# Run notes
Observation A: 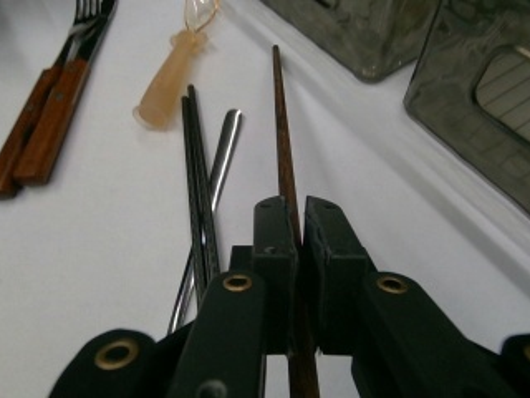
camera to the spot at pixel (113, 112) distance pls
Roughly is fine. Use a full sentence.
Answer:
Relative to the camera, the spot at pixel (113, 112) sits at a depth of 22cm.
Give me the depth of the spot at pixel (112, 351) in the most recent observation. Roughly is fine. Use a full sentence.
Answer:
Relative to the camera, the spot at pixel (112, 351) in the most recent observation sits at a depth of 6cm.
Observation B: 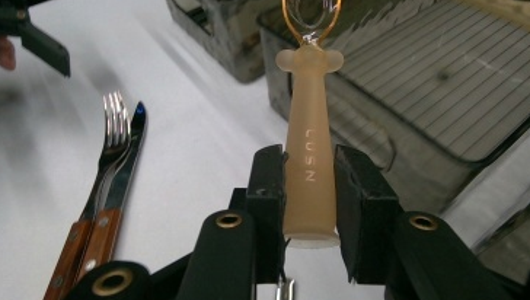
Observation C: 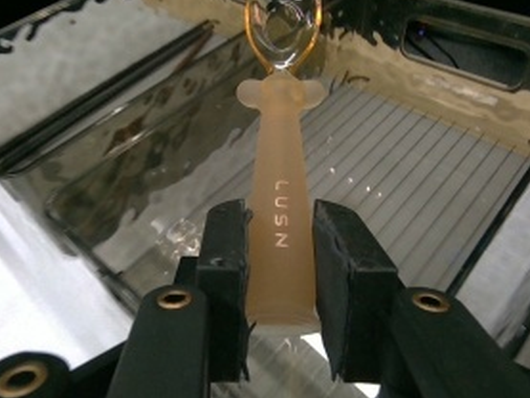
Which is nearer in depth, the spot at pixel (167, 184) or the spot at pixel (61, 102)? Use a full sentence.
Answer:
Between the spot at pixel (167, 184) and the spot at pixel (61, 102), the one that comes first in depth is the spot at pixel (167, 184).
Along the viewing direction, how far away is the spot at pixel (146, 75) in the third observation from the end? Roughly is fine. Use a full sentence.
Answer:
The spot at pixel (146, 75) in the third observation from the end appears at a camera distance of 24cm.
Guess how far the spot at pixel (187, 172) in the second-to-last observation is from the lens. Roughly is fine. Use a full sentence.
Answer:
Looking through the camera, the spot at pixel (187, 172) in the second-to-last observation is about 23cm away.
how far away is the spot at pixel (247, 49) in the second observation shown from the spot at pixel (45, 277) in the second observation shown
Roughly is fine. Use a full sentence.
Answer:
Measured point to point, the spot at pixel (45, 277) in the second observation shown and the spot at pixel (247, 49) in the second observation shown are 20cm apart.
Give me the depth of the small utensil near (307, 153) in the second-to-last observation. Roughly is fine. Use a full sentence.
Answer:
The range from the camera to the small utensil near (307, 153) in the second-to-last observation is 9cm.
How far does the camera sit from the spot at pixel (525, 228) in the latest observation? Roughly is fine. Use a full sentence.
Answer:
The camera sees the spot at pixel (525, 228) in the latest observation at a depth of 24cm.
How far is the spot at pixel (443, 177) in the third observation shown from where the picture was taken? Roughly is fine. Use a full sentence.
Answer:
The spot at pixel (443, 177) in the third observation shown lies at roughly 27cm from the camera.
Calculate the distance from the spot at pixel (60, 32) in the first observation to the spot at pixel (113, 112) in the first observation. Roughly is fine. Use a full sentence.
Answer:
The actual distance between the spot at pixel (60, 32) in the first observation and the spot at pixel (113, 112) in the first observation is close to 11cm.
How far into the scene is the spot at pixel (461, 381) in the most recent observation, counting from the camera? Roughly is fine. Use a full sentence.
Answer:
The spot at pixel (461, 381) in the most recent observation sits 5cm from the camera.
